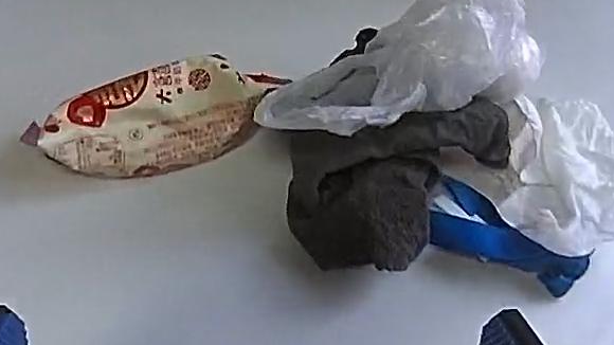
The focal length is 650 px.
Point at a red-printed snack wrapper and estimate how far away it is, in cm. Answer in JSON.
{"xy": [180, 113], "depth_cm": 27.6}
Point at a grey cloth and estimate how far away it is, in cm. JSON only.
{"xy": [357, 203], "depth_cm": 24.1}
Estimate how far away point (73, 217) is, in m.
0.257
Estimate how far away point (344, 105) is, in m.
0.229
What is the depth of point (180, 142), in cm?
27.7
